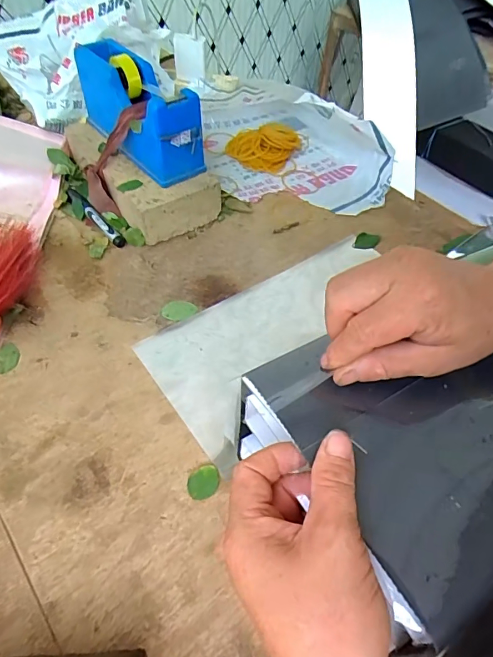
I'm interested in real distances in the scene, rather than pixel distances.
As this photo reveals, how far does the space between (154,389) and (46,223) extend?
292 millimetres

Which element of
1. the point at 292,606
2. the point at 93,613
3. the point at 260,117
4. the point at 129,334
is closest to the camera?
the point at 292,606

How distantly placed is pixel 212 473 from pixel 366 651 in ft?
0.693

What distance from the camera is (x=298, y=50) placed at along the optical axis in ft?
5.262

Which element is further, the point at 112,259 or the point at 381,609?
the point at 112,259

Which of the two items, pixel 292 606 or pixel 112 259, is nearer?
pixel 292 606

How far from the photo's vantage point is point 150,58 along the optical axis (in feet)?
2.124

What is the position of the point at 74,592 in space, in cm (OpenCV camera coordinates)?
(-12.1, 18.5, 29.8)

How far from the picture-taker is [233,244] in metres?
0.551

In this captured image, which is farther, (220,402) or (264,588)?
(220,402)

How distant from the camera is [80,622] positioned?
0.945 feet

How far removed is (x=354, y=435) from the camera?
235 mm

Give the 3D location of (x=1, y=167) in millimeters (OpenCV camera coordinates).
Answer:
(-326, -215, 568)

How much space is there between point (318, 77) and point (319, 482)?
1.893m

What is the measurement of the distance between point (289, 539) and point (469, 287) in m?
0.155

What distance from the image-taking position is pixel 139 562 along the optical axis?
1.025 feet

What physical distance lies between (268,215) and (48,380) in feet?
1.157

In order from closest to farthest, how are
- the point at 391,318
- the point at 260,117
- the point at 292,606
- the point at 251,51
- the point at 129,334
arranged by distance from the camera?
the point at 292,606 < the point at 391,318 < the point at 129,334 < the point at 260,117 < the point at 251,51

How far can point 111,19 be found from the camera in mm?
642

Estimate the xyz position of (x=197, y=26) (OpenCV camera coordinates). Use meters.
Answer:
(-0.155, -0.951, 1.344)

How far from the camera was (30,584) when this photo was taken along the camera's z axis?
0.300m

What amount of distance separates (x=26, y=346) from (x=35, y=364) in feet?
0.084

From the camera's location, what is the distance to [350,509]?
0.639ft
